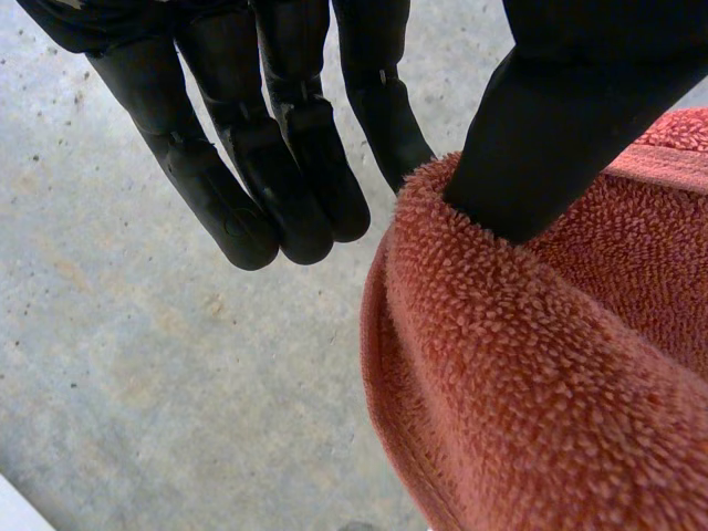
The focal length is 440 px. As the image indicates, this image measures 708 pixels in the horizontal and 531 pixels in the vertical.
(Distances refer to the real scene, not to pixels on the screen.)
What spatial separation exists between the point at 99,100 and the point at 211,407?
46.7cm

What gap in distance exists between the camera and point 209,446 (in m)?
0.574

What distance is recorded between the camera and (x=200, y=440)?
575 millimetres

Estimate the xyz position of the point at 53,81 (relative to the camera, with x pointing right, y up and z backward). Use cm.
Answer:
(-43.4, 27.1, -62.0)

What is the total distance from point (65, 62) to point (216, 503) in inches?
25.77

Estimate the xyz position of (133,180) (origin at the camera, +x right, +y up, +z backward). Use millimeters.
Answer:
(-315, 126, -613)

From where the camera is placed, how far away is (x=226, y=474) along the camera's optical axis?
0.570 meters

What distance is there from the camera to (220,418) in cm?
58.0

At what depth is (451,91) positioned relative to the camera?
0.629 metres

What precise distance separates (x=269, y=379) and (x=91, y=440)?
0.812ft

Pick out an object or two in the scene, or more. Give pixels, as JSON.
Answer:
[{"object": "orange towel", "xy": [531, 375]}]

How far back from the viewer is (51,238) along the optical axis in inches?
23.65

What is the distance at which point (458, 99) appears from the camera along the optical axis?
628 millimetres

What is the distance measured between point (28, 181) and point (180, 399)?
0.376 meters

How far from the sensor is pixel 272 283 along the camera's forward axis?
60.9 cm
